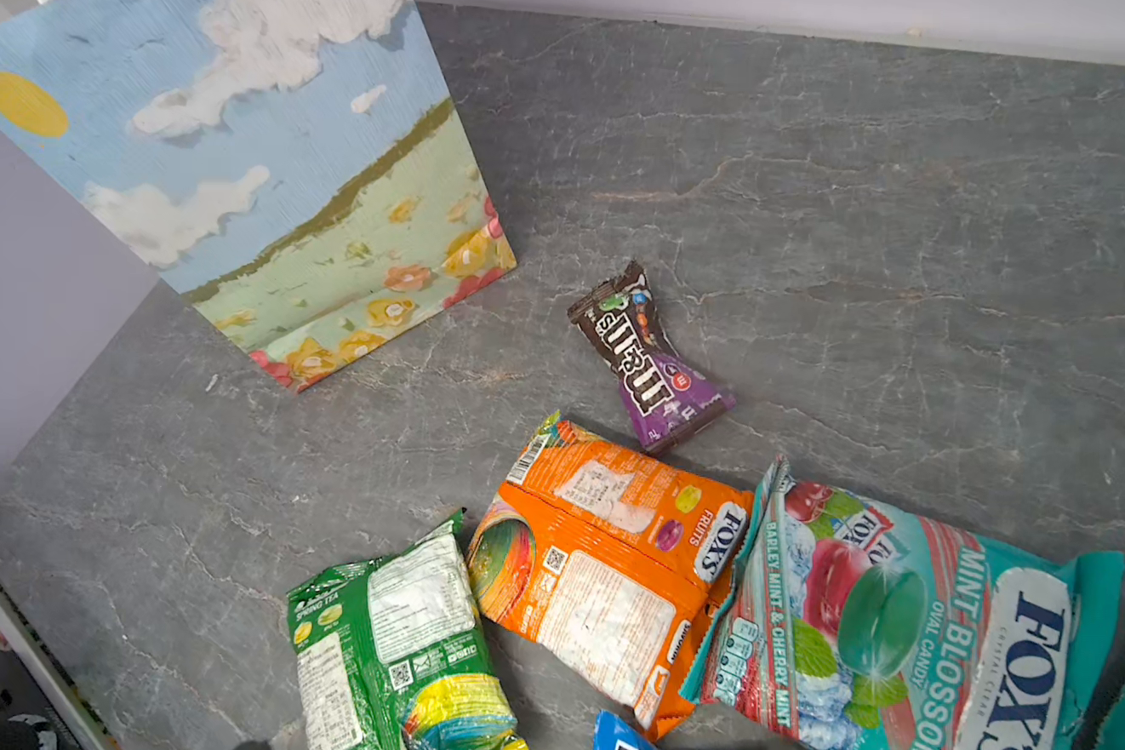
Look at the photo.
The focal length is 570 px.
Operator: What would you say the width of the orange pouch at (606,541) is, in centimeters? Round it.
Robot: Close to 14 cm.
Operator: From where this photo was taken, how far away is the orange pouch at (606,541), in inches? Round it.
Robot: Estimated at 12 in.
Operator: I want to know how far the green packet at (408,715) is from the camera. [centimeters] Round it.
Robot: Around 31 cm.
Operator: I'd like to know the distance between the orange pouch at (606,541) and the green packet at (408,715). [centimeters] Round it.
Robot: approx 14 cm
